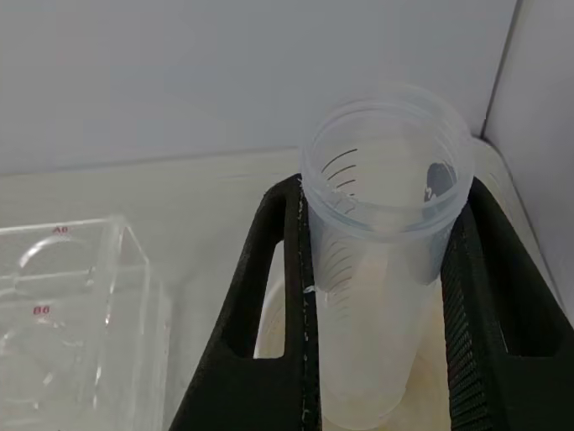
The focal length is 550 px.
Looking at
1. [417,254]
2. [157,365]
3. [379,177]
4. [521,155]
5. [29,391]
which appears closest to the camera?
[417,254]

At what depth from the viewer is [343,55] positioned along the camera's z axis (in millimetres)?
292

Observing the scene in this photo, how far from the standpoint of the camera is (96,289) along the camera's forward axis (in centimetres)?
24.5

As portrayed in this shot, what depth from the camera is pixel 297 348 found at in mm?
88

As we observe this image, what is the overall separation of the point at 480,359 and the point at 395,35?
0.234 meters

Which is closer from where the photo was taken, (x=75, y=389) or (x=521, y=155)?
(x=75, y=389)

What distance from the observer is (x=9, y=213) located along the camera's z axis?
1.111ft

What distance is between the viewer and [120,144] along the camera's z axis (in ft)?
1.104

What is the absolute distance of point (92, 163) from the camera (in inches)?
13.73

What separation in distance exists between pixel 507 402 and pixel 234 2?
9.37 inches

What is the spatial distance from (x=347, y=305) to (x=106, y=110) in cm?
23.7

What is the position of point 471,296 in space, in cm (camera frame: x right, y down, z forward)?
(3.2, 1.4, 9.2)

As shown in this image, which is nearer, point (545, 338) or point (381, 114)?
point (545, 338)

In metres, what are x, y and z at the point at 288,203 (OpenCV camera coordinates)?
(0.001, -0.003, 0.121)

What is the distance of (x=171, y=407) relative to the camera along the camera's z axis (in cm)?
25.8

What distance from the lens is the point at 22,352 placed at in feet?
0.761

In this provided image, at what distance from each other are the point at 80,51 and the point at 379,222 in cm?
23.4
